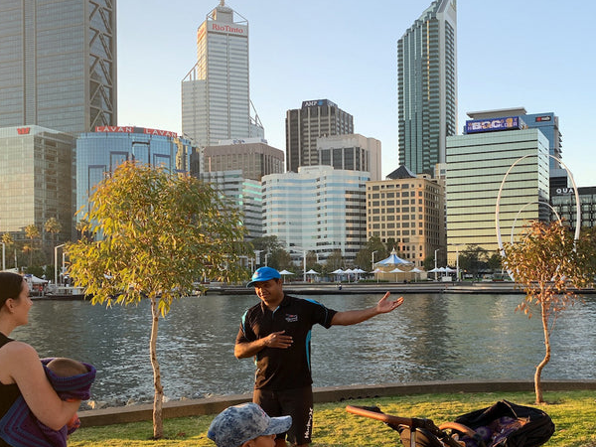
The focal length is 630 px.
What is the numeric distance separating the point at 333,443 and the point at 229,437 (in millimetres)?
6609

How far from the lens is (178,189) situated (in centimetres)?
1050

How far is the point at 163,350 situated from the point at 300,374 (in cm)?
2774

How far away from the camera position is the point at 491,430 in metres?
4.81

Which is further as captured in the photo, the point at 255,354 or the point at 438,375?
the point at 438,375

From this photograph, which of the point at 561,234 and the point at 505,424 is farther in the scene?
the point at 561,234

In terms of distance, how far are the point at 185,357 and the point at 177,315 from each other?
30311 millimetres

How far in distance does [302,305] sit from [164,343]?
101 ft

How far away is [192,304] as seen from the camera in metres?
77.5

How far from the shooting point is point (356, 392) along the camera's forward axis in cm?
1392

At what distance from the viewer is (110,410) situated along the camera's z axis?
12.1 m

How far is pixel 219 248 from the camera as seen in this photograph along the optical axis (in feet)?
35.9

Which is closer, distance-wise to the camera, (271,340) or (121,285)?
(271,340)

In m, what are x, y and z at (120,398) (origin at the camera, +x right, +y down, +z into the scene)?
(-5.52, 5.46, 19.58)

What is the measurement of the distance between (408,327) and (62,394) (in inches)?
1597

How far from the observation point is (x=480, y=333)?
1485 inches

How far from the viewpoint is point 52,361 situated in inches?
126

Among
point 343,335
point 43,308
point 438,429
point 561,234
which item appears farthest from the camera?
point 43,308

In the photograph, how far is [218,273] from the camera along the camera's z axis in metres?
11.2

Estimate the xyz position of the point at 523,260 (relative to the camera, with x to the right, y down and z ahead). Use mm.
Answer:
(5046, 834, 14317)

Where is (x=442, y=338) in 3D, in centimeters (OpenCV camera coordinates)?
(801, 637, 3541)

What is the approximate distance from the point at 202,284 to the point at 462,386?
678 cm

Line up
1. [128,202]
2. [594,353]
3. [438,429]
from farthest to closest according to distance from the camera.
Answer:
[594,353] > [128,202] > [438,429]
